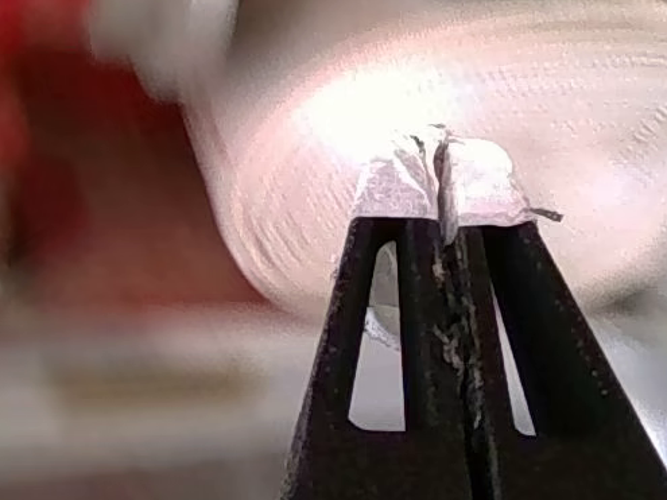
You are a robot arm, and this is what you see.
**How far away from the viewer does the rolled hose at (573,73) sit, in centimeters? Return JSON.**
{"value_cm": 37.0}

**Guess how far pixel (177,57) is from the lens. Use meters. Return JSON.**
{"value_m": 0.299}

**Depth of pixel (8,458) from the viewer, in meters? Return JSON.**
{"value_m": 0.387}

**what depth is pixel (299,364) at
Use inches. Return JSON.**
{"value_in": 15.8}

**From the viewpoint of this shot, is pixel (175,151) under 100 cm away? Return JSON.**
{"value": true}

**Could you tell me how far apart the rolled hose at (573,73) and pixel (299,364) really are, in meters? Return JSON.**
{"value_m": 0.177}

